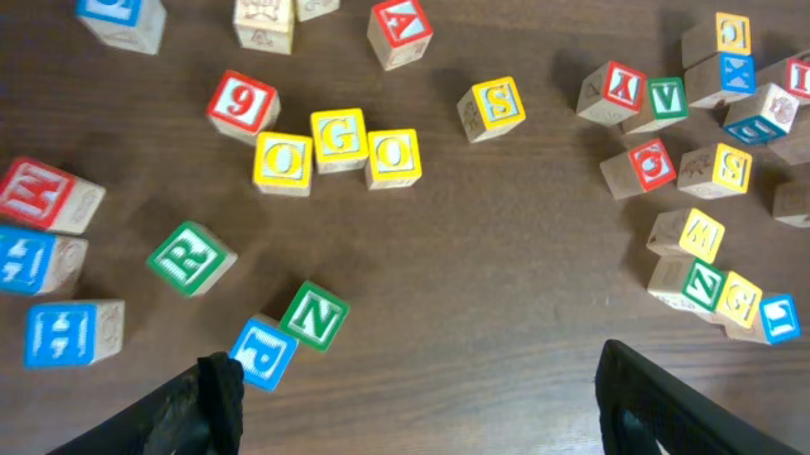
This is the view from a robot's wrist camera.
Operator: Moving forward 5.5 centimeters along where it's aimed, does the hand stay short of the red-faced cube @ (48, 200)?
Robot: Yes.
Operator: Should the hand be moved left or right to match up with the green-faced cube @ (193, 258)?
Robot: Left.
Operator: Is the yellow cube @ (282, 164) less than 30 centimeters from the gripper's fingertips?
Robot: Yes.
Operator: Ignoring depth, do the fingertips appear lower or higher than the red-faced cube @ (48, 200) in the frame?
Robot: Lower.
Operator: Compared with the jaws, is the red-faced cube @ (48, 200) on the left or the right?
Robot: Left.
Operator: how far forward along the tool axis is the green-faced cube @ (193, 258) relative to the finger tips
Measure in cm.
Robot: Around 12.0 centimeters.
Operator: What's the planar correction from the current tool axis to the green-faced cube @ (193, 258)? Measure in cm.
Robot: Left by 11.4 centimeters, down by 4.0 centimeters.
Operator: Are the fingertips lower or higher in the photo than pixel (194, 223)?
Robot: Lower.
